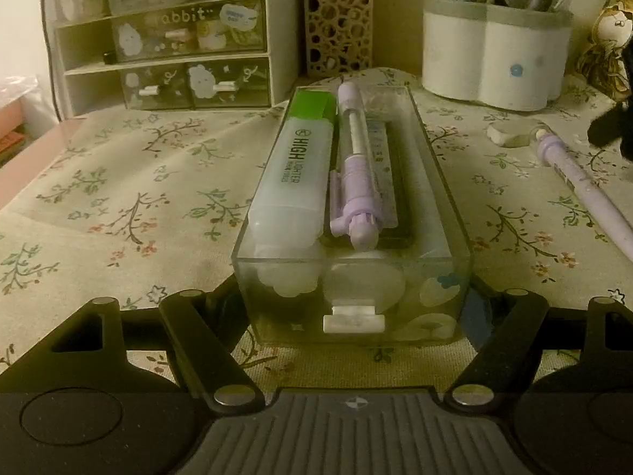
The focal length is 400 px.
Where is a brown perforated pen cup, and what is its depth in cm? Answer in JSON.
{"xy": [337, 11], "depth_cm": 36.4}
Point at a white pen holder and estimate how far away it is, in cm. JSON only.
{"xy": [493, 55], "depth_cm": 30.3}
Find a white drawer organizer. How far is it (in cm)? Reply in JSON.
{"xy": [88, 85], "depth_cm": 32.6}
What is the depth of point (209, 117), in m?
0.301
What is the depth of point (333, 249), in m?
0.116
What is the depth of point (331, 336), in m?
0.127
